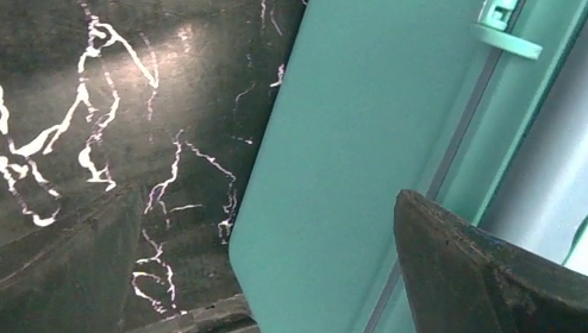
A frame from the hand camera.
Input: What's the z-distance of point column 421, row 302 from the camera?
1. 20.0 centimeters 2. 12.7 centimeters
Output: 2.
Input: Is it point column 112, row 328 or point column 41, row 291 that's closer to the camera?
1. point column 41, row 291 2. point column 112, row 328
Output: 1.
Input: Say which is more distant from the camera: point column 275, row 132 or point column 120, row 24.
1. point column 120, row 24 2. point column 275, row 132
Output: 2.
